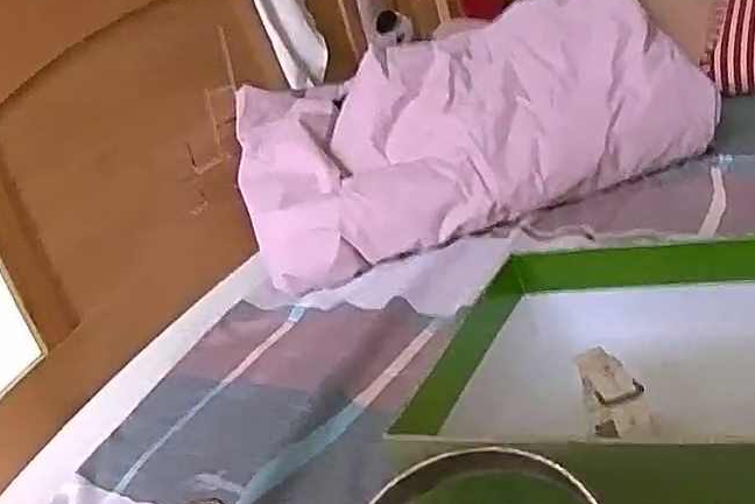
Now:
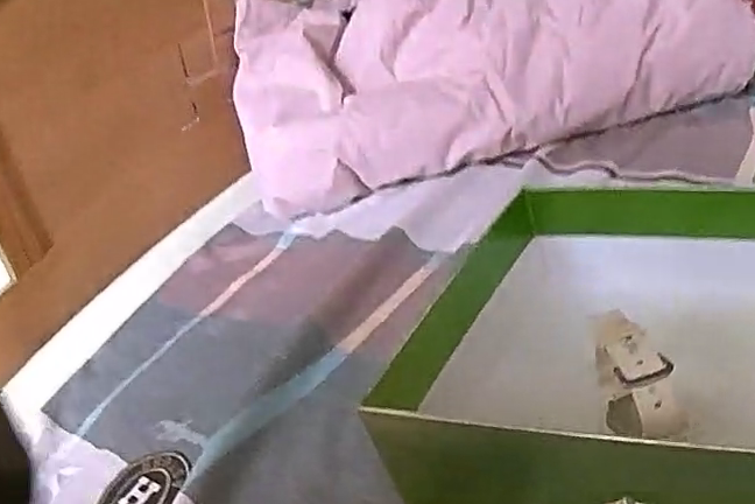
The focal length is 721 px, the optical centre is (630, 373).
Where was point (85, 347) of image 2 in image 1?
[114, 415]
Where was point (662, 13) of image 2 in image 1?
[625, 87]
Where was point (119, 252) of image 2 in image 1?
[141, 328]
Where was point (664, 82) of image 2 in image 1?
[632, 150]
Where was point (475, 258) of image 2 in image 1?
[473, 317]
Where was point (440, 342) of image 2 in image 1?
[450, 385]
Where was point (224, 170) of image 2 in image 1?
[234, 251]
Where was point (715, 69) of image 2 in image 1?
[678, 134]
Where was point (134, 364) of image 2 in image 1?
[165, 428]
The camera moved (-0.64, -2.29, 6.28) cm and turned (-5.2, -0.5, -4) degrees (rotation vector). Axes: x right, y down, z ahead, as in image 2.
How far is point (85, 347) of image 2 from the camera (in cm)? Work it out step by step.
In image 1: (114, 415)
Lens distortion: too large to triangulate
Depth by eye ≈ 52.2 cm
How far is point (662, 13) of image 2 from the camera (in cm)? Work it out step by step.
In image 1: (625, 87)
Lens distortion: too large to triangulate
Depth by eye ≈ 64.8 cm
